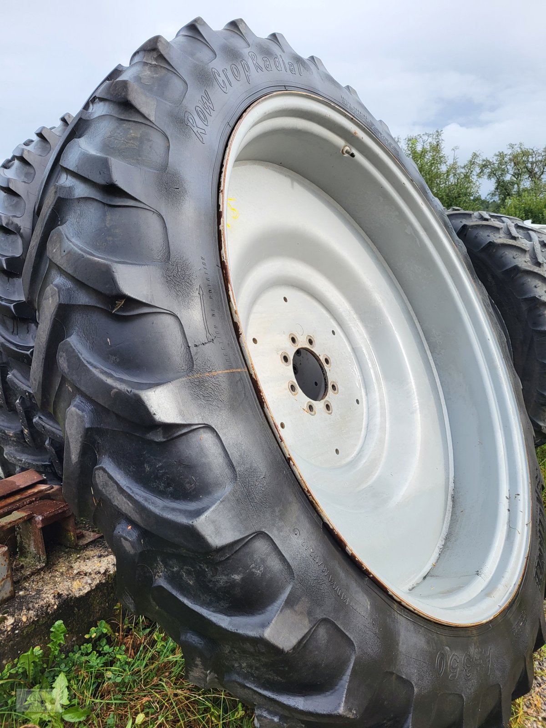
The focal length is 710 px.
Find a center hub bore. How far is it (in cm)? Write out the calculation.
Pixel: (310, 374)
Edge pixels: (299, 349), (320, 400)
Span in the image = √((320 - 299)² + (400 - 349)²) = 55 px
Real span ≈ 13.3 cm
Distance from the camera = focal length × real span / span in the image = 710 × 13.3 / 55 = 171.7 cm
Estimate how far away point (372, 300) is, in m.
1.93
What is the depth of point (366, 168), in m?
1.80
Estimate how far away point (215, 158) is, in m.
1.26
